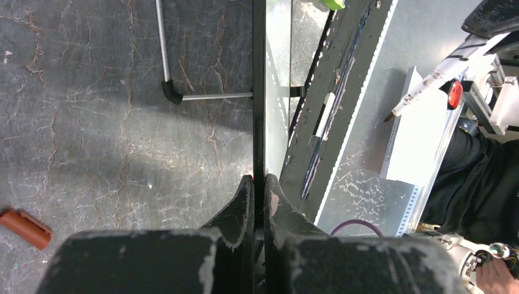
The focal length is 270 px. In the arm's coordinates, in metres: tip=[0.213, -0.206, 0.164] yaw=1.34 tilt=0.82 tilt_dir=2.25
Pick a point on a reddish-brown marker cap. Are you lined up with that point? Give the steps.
Reddish-brown marker cap: at (18, 222)
Where the gripper would land if lowered straight down: (177, 132)
Gap right in the image ≈ -0.135 m
Gap up in the image ≈ -0.054 m
Image right, in the arm's axes = (cos(yaw), sin(yaw)) = (cos(1.34), sin(1.34)) = (0.229, 0.973)
Image up, in the arm's axes = (-sin(yaw), cos(yaw)) = (-0.973, 0.229)
Move = gap right * image right + gap up * image up = -0.135 * (0.229, 0.973) + (-0.054) * (-0.973, 0.229) = (0.022, -0.144) m
Goal = tip + move = (0.213, -0.206) + (0.022, -0.144) = (0.235, -0.350) m
Distance to move = sqrt(0.022^2 + (-0.144)^2) = 0.146 m
Lined up (within 0.02 m)? 0.146 >= 0.02, so no
